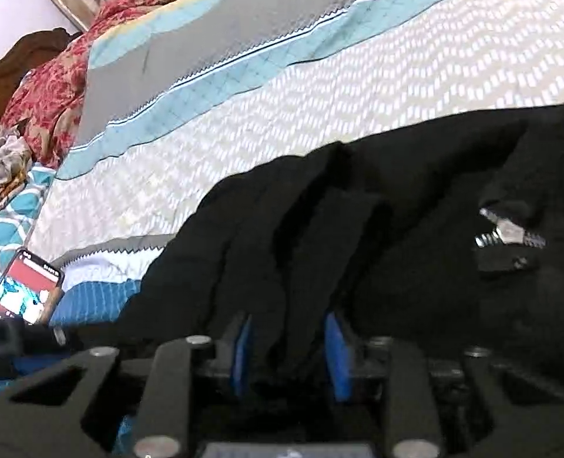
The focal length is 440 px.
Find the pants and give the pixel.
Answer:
(560, 224)

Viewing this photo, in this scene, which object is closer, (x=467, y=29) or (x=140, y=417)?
(x=140, y=417)

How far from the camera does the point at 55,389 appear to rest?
0.246 feet

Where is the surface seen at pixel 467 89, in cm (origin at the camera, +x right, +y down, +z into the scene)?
(13.6, -10.3, 29.2)

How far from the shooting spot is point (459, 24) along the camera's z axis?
363 mm

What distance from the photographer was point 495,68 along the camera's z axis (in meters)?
0.288

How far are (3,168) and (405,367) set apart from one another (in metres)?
1.118

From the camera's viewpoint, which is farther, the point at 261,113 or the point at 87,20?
the point at 87,20

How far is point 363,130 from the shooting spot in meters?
0.345

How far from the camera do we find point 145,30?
2.923 ft

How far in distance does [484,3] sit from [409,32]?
3.44 inches

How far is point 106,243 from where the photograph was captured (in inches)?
19.80

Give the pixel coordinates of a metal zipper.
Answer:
(501, 234)

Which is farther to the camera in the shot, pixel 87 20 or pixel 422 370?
pixel 87 20

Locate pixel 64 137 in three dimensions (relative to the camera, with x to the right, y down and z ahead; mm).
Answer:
(-506, -210, 915)

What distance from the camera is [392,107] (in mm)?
338

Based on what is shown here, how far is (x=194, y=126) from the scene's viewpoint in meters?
0.613

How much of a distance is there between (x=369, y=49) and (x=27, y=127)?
96.6 centimetres

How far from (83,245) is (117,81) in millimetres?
454
